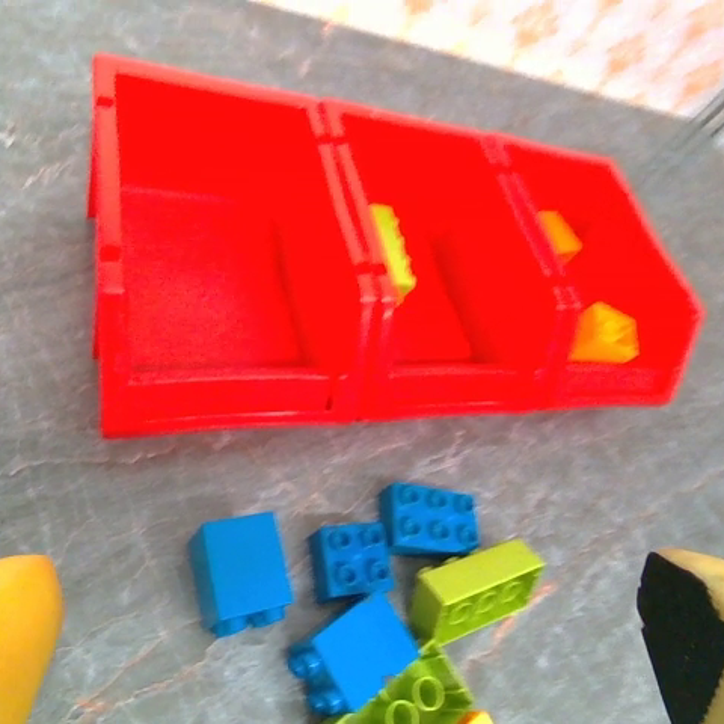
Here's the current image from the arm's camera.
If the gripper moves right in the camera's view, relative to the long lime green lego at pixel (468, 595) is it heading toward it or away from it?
toward it
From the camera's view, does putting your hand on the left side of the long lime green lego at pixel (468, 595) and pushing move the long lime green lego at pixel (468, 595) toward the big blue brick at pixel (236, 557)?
no
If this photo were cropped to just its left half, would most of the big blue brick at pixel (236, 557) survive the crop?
yes
